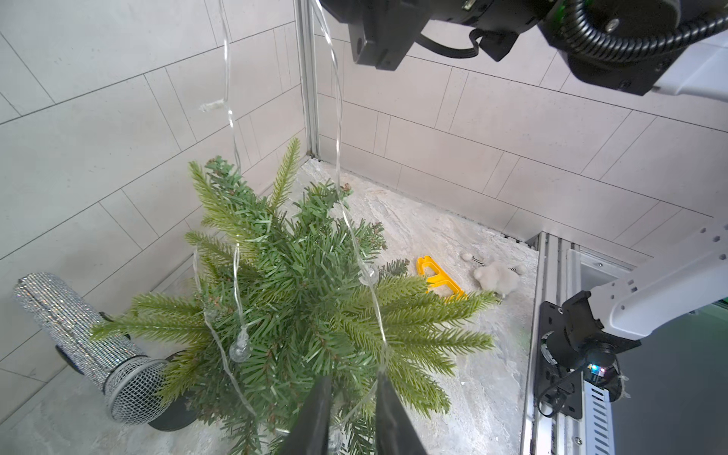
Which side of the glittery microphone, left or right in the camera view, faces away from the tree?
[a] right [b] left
[b] left
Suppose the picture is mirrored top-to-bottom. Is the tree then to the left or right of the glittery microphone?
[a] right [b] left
[a] right
